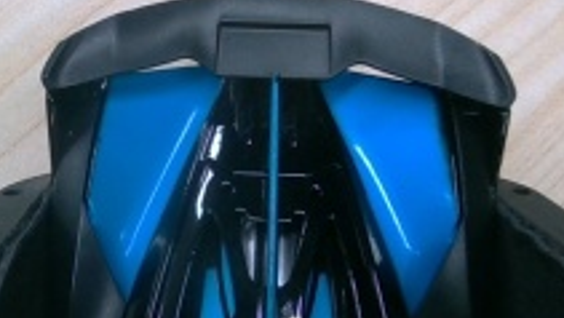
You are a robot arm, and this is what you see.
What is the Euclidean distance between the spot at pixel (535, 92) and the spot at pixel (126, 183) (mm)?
Estimated: 90 mm.
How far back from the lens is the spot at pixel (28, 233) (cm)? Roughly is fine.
Its depth is about 7 cm.
